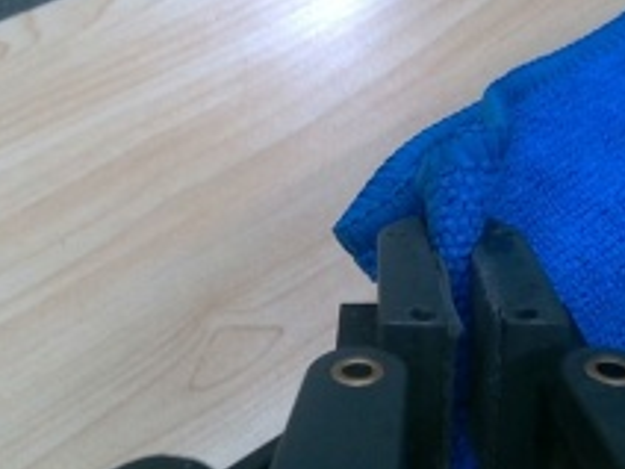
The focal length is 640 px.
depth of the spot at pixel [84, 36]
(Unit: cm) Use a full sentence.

Measured from the camera, the spot at pixel [84, 36] is 27.2 cm away.

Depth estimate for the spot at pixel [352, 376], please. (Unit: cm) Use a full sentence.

The spot at pixel [352, 376] is at a depth of 7.2 cm.

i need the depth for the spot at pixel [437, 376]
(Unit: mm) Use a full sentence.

The estimated depth of the spot at pixel [437, 376] from the camera is 76 mm.

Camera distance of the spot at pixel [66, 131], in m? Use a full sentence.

Along the camera's viewing axis, the spot at pixel [66, 131] is 0.244 m out.

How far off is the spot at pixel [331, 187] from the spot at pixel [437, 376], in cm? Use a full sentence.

The real-world distance between the spot at pixel [437, 376] and the spot at pixel [331, 187] is approximately 15.2 cm.

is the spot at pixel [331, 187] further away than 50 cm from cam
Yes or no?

no

